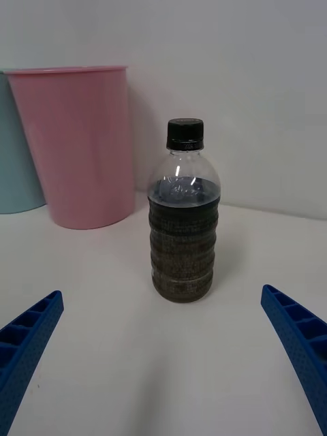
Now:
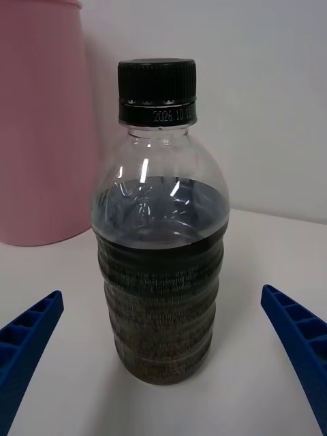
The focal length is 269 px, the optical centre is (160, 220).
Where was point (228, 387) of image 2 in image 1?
[222, 303]
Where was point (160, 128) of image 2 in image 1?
[187, 151]
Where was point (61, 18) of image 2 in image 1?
[117, 78]
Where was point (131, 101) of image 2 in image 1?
[173, 139]
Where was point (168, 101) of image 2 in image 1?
[191, 140]
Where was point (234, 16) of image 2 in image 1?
[228, 73]
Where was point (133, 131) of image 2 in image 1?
[172, 152]
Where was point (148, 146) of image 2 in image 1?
[180, 159]
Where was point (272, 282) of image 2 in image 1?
[254, 251]
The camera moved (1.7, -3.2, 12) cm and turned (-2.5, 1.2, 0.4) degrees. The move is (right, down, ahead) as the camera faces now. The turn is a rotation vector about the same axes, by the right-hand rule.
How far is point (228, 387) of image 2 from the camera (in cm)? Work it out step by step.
Same point in image 1: (222, 303)
Lens distortion: small
Without the rotation = (222, 303) rotated by (2.5, -1.2, -0.4) degrees = (216, 290)
Parallax in y = 290 − 387 = -97 px
Pixels from centre = 290 − 220 = 70 px
Depth = (focal length × move down − pixels from centre × move ahead) / parallax = (269 × (-3.2) − 70 × 12) / (-97) = (-860.8 − 840) / (-97) = -1700.8 / (-97) = 17.5 cm
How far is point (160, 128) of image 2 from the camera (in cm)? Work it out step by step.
Same point in image 1: (187, 151)
Lens distortion: small
Without the rotation = (187, 151) rotated by (2.5, -1.2, -0.4) degrees = (181, 138)
Parallax in x = 181 − 160 = 21 px
Pixels from centre = 181 − 160 = 21 px
Depth = (focal length × move right − pixels from centre × move ahead) / parallax = (269 × 1.7 − 21 × 12) / 21 = (457.3 − 252) / 21 = 205.3 / 21 = 9.8 cm
